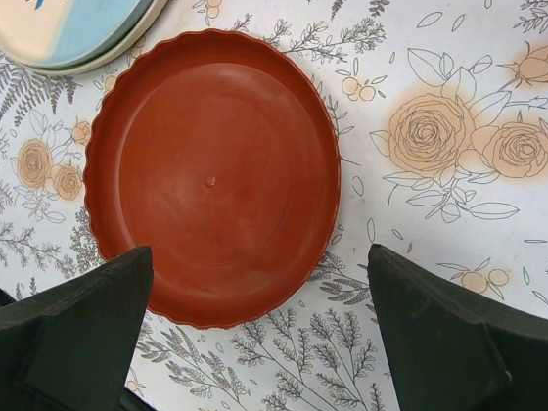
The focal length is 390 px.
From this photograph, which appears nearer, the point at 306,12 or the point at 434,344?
the point at 434,344

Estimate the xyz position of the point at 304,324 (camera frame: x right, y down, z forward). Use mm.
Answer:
(18, 69, 223)

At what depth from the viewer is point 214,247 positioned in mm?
241

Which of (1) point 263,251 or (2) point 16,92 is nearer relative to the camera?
(1) point 263,251

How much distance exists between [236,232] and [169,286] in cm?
6.0

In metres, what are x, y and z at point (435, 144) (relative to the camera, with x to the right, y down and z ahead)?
(0.081, -0.031, 0.195)

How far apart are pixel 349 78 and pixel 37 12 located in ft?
0.762

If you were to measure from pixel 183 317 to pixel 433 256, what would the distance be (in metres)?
0.147

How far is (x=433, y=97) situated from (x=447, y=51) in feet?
0.076

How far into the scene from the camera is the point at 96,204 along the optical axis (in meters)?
0.256

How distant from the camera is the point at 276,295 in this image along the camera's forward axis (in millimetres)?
218

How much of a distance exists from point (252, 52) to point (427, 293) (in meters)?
0.171

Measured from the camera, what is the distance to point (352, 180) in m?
0.210

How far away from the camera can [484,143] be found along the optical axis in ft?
0.614

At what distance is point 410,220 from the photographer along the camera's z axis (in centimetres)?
20.0

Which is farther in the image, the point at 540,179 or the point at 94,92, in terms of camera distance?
the point at 94,92

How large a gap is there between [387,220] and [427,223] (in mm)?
20

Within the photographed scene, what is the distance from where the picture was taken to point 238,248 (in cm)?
23.5

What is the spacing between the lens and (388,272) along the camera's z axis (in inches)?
4.95

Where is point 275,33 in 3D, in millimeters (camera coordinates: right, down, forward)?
(1, -100, 224)

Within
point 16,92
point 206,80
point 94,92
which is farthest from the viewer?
point 16,92

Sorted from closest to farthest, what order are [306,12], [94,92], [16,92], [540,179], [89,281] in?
[89,281]
[540,179]
[306,12]
[94,92]
[16,92]

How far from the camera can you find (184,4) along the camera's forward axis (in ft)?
0.807
